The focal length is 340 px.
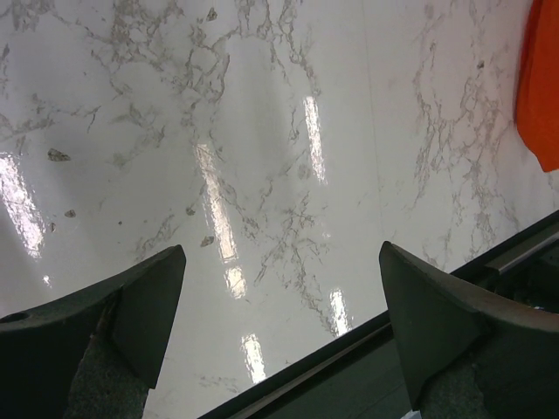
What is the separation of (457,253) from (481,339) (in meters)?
0.371

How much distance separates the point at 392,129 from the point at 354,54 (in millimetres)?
77

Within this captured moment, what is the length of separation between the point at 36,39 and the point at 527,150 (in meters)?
0.522

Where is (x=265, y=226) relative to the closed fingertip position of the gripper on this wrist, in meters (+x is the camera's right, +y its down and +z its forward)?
(-0.012, -0.007, 0.117)

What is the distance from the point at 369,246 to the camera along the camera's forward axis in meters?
0.328

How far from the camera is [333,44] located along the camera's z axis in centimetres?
26.6

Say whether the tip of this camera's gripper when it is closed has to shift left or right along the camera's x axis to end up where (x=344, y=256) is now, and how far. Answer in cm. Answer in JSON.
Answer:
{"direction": "right", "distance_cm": 5.7}

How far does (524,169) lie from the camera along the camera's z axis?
448 millimetres

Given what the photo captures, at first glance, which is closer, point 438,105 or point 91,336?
point 91,336

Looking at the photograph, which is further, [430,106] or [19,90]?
[430,106]

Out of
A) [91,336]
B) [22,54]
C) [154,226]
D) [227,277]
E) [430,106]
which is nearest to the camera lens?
[91,336]

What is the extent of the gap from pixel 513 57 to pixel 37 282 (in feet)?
1.635

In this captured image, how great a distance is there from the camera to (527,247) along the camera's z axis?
0.487 meters

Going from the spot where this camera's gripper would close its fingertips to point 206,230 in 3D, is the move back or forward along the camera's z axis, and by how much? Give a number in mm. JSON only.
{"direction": "forward", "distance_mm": 93}

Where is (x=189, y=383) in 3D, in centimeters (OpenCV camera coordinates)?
(-7.2, 13.1, 25.9)

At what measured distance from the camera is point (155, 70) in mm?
207

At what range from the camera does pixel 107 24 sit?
19.0cm

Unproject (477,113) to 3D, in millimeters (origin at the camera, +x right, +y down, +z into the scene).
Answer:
(213, -108, 374)

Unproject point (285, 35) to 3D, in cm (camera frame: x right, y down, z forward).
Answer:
(0.1, -12.7, 24.5)

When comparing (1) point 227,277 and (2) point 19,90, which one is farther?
(1) point 227,277

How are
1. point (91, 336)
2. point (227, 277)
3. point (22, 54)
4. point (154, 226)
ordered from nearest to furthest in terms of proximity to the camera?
1. point (91, 336)
2. point (22, 54)
3. point (154, 226)
4. point (227, 277)

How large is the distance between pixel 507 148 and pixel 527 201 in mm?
101

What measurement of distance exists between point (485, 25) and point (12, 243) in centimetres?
44.9

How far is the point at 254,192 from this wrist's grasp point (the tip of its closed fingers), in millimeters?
113

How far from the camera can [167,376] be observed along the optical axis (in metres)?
0.248

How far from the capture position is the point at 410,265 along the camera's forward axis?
0.374ft

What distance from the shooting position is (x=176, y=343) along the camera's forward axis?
0.810ft
